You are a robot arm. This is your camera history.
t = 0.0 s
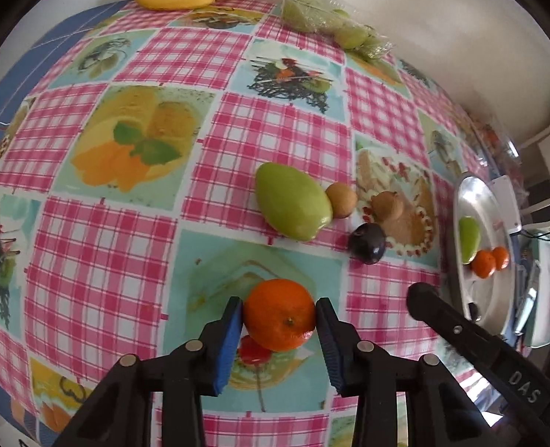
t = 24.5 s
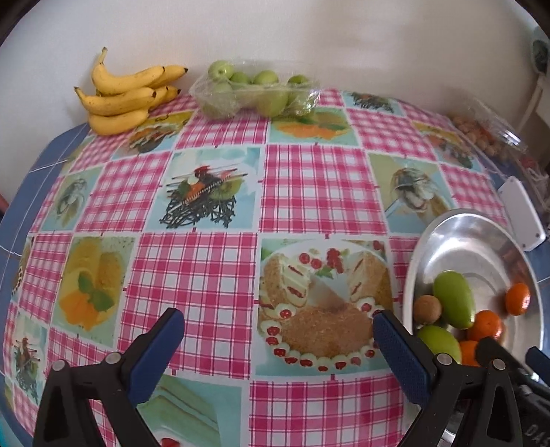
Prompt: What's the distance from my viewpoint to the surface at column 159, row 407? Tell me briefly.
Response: The surface at column 159, row 407 sits about 4.6 inches away.

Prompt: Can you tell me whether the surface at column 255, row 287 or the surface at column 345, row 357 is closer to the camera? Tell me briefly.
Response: Going with the surface at column 345, row 357.

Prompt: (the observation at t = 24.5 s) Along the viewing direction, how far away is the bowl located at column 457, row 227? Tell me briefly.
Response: It's about 6.9 inches away.

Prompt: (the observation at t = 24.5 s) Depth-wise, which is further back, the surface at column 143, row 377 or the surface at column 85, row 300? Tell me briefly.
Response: The surface at column 85, row 300 is the farther one.

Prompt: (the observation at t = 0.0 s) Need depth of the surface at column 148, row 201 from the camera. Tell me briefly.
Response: About 5.3 inches from the camera.

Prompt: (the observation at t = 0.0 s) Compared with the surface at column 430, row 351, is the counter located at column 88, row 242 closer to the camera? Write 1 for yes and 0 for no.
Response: 1

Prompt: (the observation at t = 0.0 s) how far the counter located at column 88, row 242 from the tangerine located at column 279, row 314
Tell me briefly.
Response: Best guess: 5.2 inches.

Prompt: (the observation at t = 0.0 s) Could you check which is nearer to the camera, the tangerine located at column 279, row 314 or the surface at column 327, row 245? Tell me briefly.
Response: That's the tangerine located at column 279, row 314.

